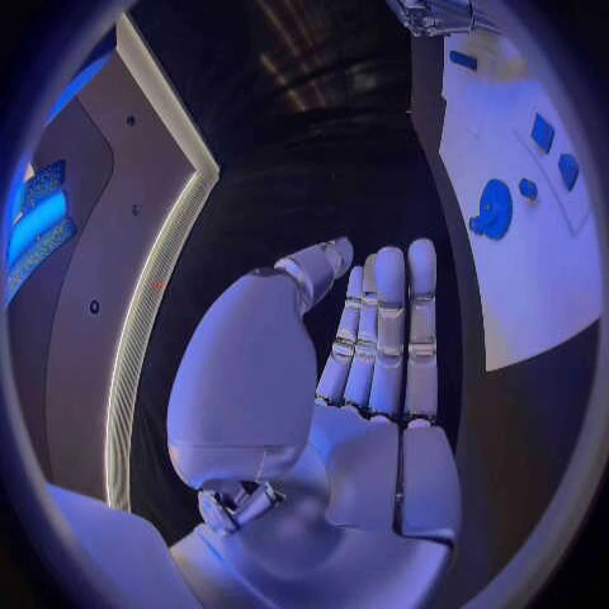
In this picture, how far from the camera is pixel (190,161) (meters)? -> around 1.499m
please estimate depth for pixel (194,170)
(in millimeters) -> around 1548mm
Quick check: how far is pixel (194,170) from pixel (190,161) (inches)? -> around 4.4in
